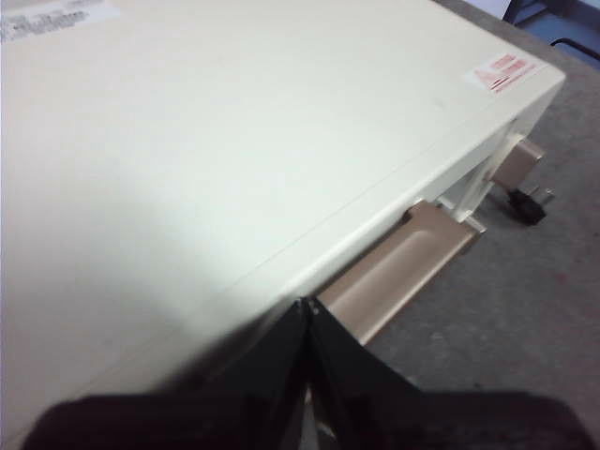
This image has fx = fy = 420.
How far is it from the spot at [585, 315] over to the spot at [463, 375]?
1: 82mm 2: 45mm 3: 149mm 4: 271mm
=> 3
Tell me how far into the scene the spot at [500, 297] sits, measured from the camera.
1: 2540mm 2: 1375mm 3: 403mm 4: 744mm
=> 3
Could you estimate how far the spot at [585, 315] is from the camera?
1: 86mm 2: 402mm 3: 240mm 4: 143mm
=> 2
